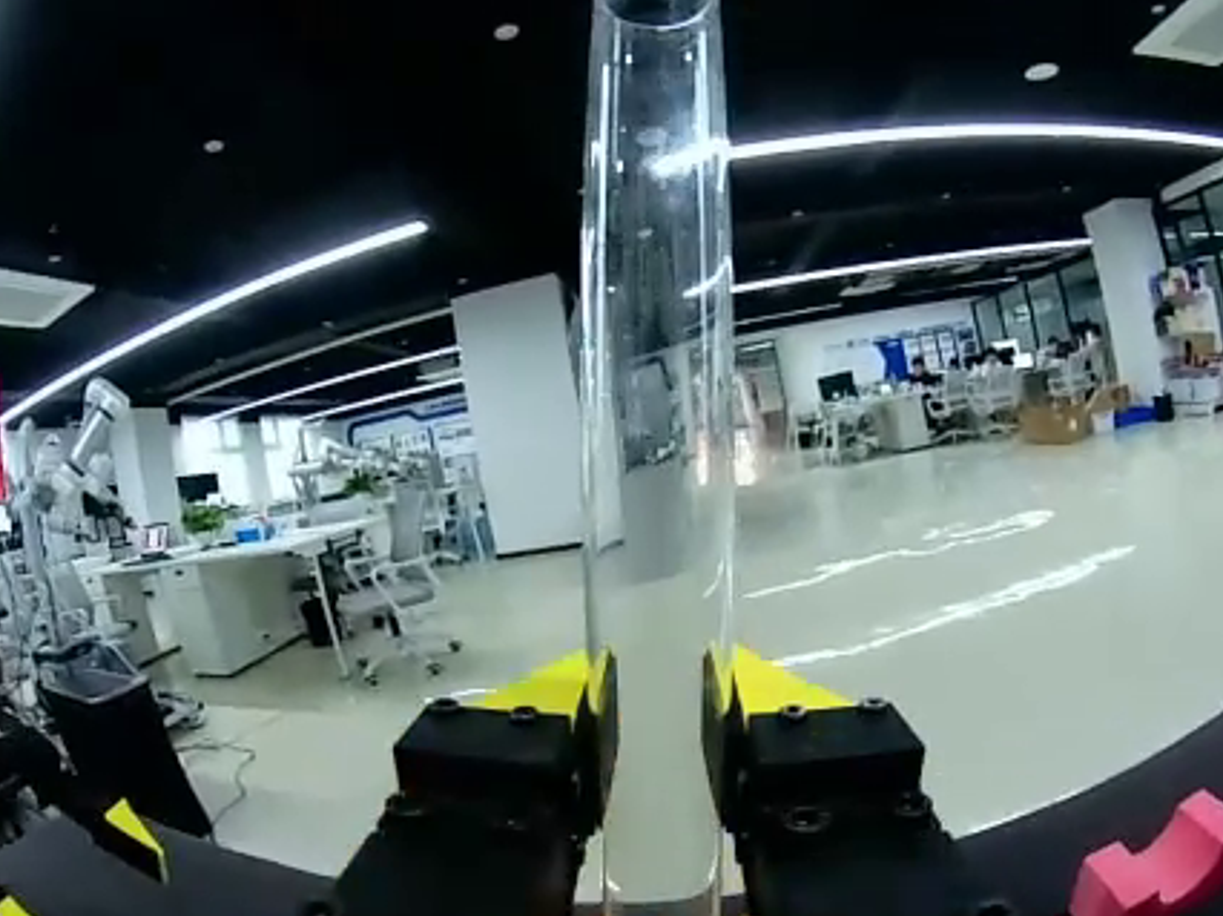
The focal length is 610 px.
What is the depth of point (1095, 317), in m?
5.187
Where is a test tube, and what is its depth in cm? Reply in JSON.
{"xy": [653, 196], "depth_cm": 8.9}
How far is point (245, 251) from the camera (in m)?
3.067
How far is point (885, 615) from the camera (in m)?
2.497
